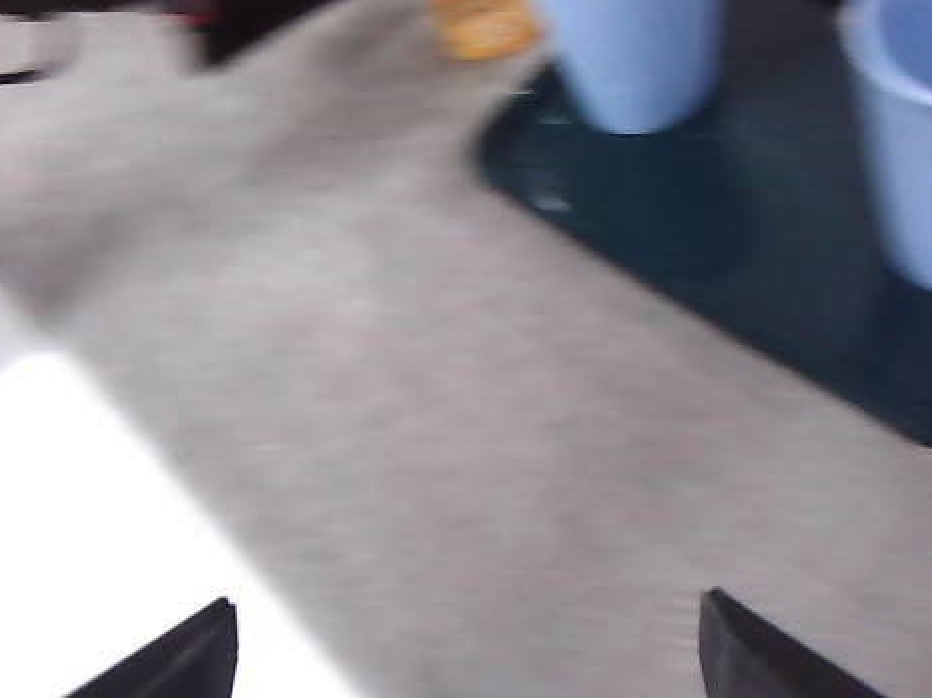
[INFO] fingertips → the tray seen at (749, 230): 28.6cm
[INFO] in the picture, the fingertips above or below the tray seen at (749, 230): below
